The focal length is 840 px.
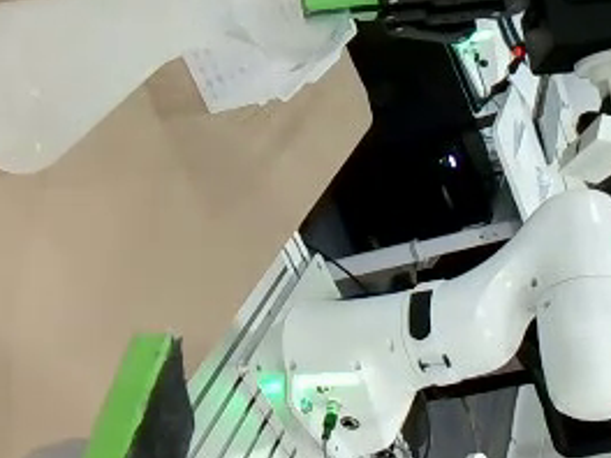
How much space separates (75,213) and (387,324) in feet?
1.469

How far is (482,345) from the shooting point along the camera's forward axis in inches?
33.62

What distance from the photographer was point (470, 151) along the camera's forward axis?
112.01 inches

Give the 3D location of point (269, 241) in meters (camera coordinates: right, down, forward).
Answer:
(-0.032, 0.012, 0.737)

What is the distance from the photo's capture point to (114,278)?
1.812 ft

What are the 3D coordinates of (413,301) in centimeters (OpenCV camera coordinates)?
(11.5, 8.0, 90.0)

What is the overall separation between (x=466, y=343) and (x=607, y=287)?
16.2 cm

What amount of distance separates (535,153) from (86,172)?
5.783 ft

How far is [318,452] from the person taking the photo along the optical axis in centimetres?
94.2

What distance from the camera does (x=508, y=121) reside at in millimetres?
1965

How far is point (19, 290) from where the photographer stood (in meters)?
0.479

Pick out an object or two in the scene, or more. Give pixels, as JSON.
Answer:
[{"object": "frosted conical flask", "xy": [56, 86]}]

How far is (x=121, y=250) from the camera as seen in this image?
56.7 centimetres

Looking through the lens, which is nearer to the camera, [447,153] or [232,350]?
[232,350]

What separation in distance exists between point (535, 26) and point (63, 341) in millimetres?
330

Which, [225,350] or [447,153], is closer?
[225,350]

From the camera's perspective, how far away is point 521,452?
341.1 centimetres
